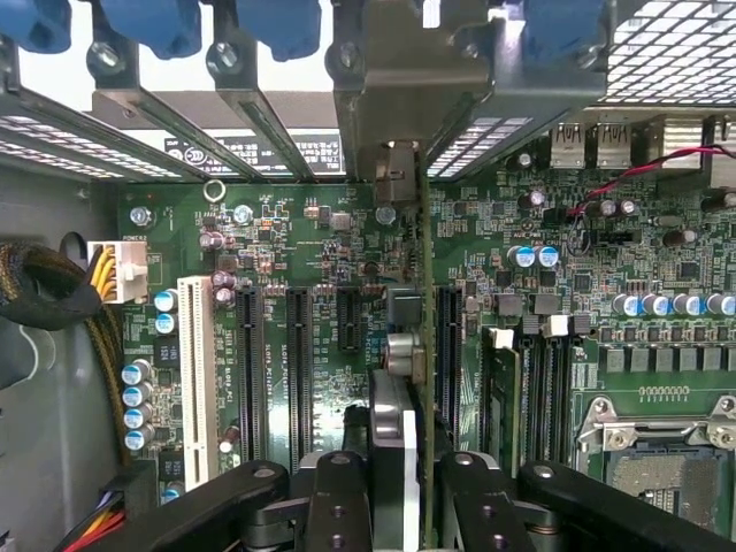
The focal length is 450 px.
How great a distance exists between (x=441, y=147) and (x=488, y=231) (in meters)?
0.07

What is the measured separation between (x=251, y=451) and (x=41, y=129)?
0.14 metres

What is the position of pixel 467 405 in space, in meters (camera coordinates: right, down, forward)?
(0.043, 0.053, 0.192)

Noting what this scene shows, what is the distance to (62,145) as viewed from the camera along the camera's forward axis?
11.6 cm

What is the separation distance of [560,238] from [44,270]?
188 mm

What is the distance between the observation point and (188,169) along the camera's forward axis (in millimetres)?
158

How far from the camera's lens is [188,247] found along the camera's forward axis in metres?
0.18

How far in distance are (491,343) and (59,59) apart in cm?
15.9

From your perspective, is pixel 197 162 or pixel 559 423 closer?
pixel 197 162

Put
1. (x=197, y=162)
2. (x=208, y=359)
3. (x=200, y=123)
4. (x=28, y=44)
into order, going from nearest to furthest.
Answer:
(x=28, y=44), (x=200, y=123), (x=197, y=162), (x=208, y=359)

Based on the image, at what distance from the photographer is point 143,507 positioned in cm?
17.8

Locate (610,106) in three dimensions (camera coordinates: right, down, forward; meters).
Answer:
(0.081, -0.059, 0.150)

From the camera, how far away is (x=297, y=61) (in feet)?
0.25

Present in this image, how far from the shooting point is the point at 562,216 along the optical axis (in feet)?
0.57

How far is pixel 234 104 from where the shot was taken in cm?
8.7

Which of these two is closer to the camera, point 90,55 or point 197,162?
point 90,55

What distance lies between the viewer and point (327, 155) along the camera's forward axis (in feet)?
0.45
